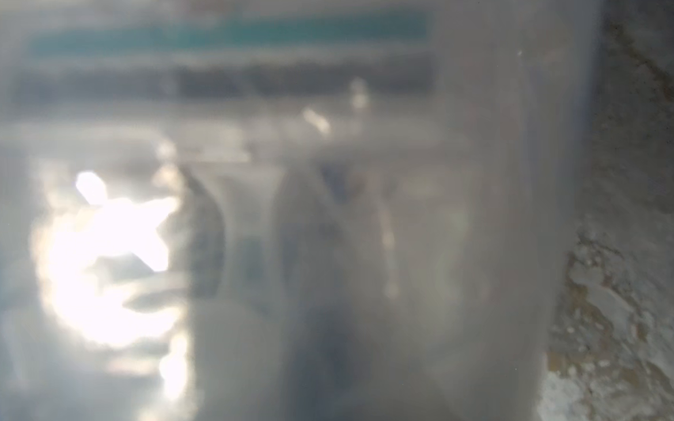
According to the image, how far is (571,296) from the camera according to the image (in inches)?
5.09

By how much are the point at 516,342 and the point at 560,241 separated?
1.30 inches

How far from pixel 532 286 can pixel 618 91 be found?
58 millimetres

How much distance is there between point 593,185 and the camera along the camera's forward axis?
0.120 meters

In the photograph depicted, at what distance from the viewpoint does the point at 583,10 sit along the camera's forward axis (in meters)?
0.106

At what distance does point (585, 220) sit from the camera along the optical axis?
123mm

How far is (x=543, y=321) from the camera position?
13.1cm

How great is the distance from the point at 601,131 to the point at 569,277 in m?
0.041

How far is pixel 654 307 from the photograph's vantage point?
0.129 m

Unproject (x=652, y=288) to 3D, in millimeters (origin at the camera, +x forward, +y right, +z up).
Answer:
(127, 92, -20)

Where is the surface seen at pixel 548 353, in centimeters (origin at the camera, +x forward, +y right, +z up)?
(13.4, 6.5, -4.1)

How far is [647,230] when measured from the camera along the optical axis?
0.123 m

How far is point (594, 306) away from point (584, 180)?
37mm

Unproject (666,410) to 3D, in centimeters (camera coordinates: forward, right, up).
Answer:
(13.7, 10.0, -5.6)

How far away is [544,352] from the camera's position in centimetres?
13.4

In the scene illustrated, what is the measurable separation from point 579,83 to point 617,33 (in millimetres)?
15

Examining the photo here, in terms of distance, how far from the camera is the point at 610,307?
0.425 ft

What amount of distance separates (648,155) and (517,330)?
0.060 metres
